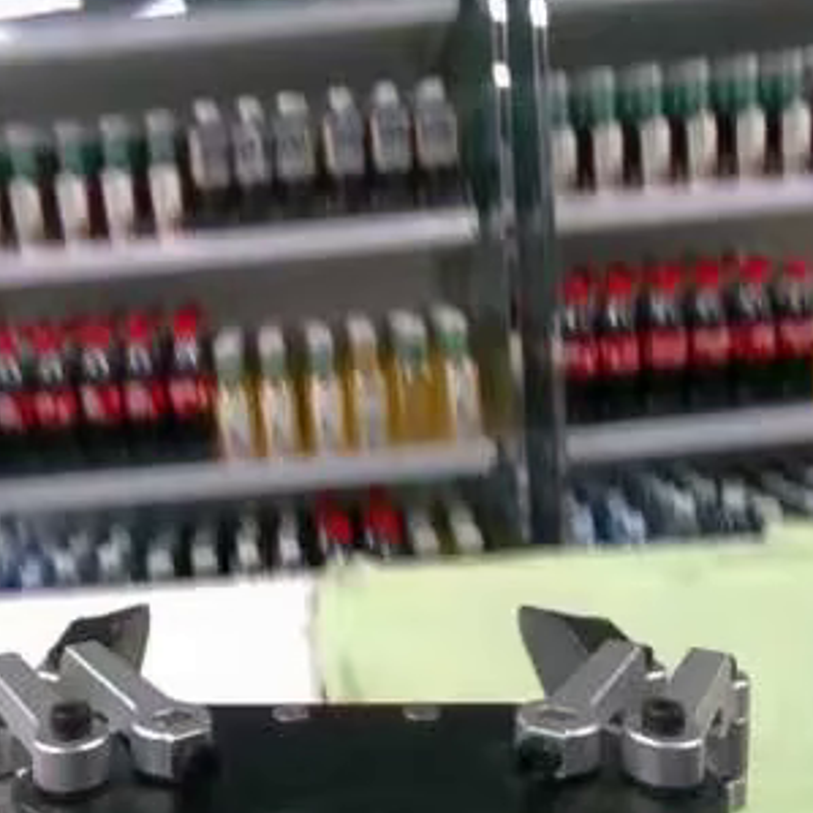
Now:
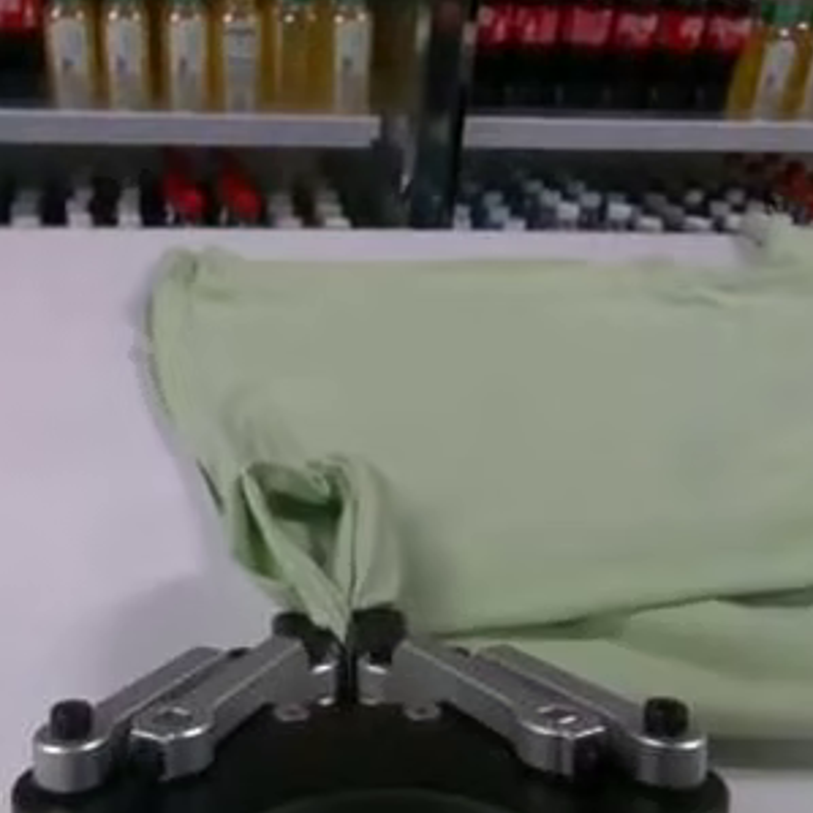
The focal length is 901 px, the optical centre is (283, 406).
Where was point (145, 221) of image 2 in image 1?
[302, 546]
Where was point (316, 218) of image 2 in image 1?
[450, 529]
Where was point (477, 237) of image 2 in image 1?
[542, 558]
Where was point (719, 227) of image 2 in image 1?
out of view
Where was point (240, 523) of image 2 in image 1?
hidden
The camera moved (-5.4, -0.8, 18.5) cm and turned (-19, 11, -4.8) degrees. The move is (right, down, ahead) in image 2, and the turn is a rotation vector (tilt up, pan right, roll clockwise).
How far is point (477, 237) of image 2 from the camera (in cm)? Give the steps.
Same point in image 1: (542, 558)
Lens distortion: small
Corrected for the turn = (542, 558) rotated by (19, -11, 4.8) degrees = (360, 269)
Shift in x = 360 - 477 = -117 px
Pixels from centre = 360 - 283 = 77 px
Depth = (focal length * move right - pixels from centre * move ahead) / shift = (901 * (-5.4) - 77 * 18.5) / (-117) = (-4865.4 - 1424.5) / (-117) = -6289.9 / (-117) = 53.8 cm
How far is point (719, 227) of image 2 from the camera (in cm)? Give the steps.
Same point in image 1: out of view, so can't triangulate
Depth ~ 137.4 cm
